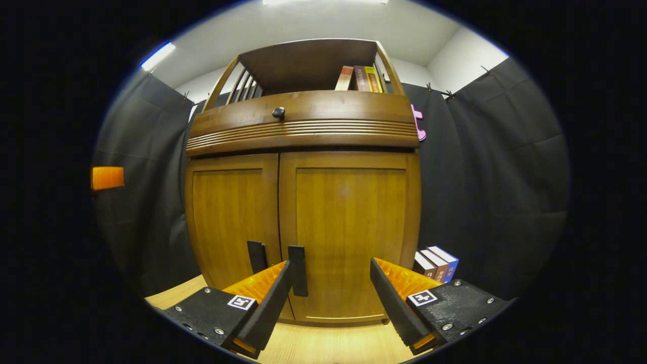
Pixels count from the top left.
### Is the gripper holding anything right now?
No, the jaws are open with nothing held between them.

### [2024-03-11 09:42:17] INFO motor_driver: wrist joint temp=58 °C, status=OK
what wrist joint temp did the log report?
The log reported a wrist joint temperature of 58 °C.

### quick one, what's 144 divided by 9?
It's 16.

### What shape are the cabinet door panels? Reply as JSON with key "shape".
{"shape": "rectangular"}

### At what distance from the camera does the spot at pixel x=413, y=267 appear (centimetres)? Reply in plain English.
The camera is 38.5 centimetres from the spot at pixel x=413, y=267.

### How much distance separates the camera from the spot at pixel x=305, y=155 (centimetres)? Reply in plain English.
Close to 29.0 centimetres.

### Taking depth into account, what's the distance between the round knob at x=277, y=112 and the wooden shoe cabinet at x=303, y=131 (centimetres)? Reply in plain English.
Best guess: 6.9 centimetres.

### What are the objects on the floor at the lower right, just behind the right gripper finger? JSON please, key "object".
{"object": "books"}

